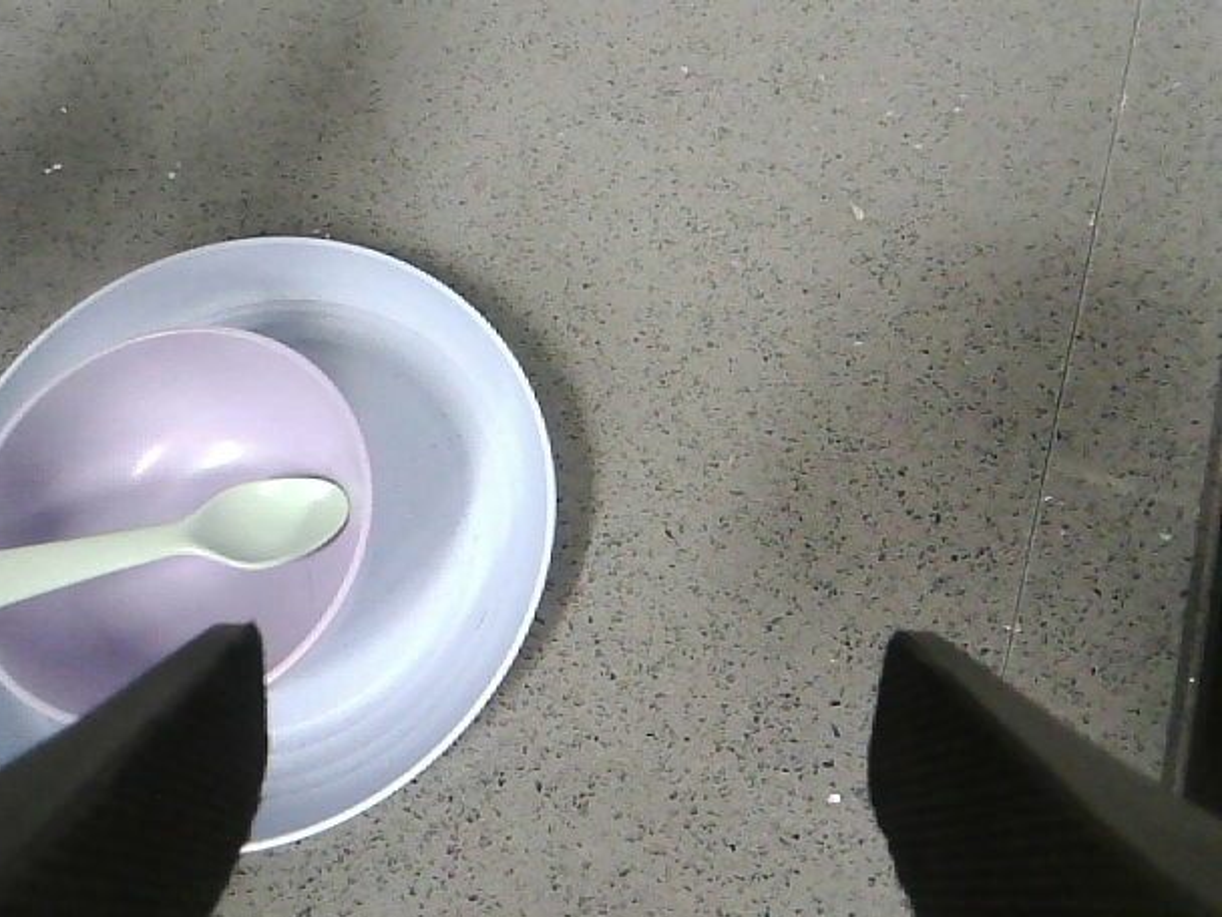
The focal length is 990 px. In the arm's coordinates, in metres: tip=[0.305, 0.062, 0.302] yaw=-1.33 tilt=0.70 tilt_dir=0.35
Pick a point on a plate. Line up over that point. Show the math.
Plate: at (449, 503)
Where the gripper would land: (630, 752)
Error right in the image ≈ -0.067 m
Error up in the image ≈ 0.088 m
Image right, in the arm's axes = (cos(yaw), sin(yaw)) = (cos(-1.33), sin(-1.33)) = (0.238, -0.971)
Image up, in the arm's axes = (-sin(yaw), cos(yaw)) = (0.971, 0.238)
Move = error right × image right + error up × image up = -0.067 × (0.238, -0.971) + 0.088 × (0.971, 0.238) = (0.070, 0.086) m
Goal = tip + move = (0.305, 0.062) + (0.070, 0.086) = (0.375, 0.148) m
Length of the move = √(0.070² + 0.086²) = 0.111 m
Lined up before moving (within 0.02 m)? 0.111 ≥ 0.02, so no
